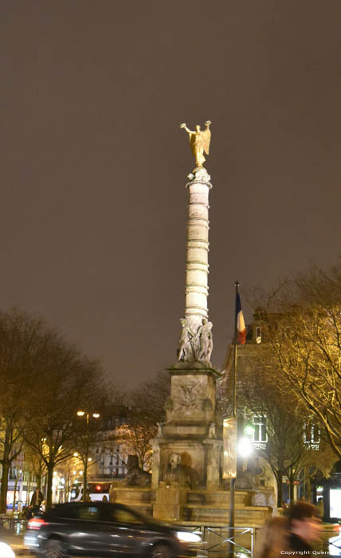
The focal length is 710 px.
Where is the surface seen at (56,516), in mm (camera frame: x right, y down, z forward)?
(-2564, 5334, 15906)

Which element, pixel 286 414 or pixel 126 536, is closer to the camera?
pixel 126 536

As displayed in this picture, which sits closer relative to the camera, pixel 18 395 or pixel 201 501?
pixel 201 501

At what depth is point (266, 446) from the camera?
5766cm

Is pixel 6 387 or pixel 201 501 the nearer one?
pixel 201 501

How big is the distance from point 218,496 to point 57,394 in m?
20.2

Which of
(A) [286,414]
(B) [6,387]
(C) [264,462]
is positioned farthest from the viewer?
(C) [264,462]

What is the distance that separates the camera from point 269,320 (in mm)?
32656

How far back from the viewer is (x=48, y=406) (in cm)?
4634

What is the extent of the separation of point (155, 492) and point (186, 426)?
3.26 meters

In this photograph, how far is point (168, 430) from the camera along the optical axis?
32.3 m

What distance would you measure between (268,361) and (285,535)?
2829 cm

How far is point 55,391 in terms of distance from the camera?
4653cm

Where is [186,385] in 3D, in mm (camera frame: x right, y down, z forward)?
(723, 4950, 33000)

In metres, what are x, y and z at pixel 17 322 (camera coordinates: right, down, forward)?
(-9.45, 2.68, 43.69)

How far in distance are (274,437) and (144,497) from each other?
19593 mm

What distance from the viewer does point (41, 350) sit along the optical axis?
44000 millimetres

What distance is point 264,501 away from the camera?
96.3 ft

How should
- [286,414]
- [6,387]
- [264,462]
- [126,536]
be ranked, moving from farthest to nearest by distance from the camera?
[264,462], [286,414], [6,387], [126,536]

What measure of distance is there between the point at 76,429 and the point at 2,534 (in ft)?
87.9

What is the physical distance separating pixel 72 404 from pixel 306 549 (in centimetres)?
4396

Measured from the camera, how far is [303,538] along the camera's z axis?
6469mm

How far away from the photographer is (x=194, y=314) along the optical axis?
34.8 meters
